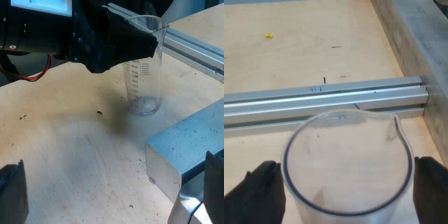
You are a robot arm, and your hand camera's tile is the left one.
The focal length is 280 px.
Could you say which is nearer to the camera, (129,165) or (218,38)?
(129,165)

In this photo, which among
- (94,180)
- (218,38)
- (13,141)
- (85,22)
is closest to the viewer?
(85,22)

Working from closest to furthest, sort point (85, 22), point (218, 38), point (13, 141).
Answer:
1. point (85, 22)
2. point (13, 141)
3. point (218, 38)

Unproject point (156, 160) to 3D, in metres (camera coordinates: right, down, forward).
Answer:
(0.041, 0.044, 0.257)

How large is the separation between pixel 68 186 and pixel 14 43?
0.491ft

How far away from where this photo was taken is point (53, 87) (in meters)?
0.447

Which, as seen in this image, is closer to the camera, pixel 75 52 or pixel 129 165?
pixel 75 52

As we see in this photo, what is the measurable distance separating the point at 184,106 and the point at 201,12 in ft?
1.038

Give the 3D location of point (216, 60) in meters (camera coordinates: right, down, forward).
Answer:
(0.144, -0.071, 0.397)

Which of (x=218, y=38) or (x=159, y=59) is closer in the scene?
(x=159, y=59)

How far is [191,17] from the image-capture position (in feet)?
1.921

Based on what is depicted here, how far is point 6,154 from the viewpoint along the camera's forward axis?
0.343m

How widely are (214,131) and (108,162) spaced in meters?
0.117

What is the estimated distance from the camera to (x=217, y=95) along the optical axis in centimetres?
38.2

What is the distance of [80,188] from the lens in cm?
29.1

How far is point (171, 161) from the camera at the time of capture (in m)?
0.240

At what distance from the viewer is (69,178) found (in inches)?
11.93

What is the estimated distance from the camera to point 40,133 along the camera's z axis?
0.366m

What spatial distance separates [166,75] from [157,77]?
0.331 feet

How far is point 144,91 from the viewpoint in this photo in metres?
0.340

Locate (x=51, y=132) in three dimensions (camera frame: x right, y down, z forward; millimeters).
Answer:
(-77, 27, 365)

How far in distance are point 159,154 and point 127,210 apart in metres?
0.064

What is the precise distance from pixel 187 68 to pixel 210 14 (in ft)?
0.696
